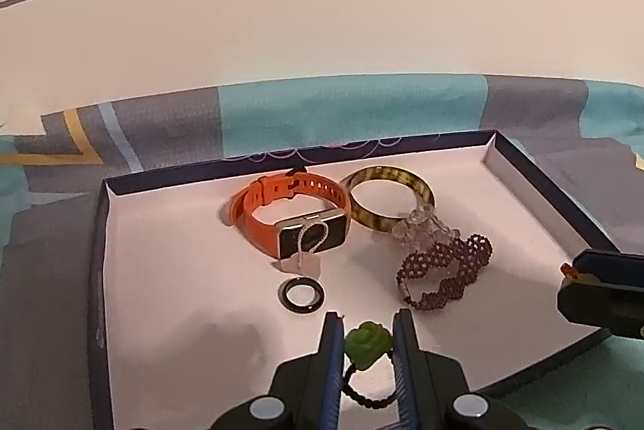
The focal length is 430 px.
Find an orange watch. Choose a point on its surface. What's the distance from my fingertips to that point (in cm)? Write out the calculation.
Where the fingertips would meet: at (364, 326), depth ~ 13.1 cm
Orange watch: at (317, 231), depth ~ 24.0 cm
Ahead = object depth - fingertip depth = 24.0 - 13.1 = 10.9 cm
Right of the fingertips ~ -2.7 cm
Down from the fingertips ~ -2.5 cm
Distance = sqrt(ahead**2 + right**2 + down**2) = sqrt(10.9**2 + (-2.7)**2 + (-2.5)**2) = 11.5 cm
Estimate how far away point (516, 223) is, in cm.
30.3
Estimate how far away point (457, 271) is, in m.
0.25
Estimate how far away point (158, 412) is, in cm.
16.3
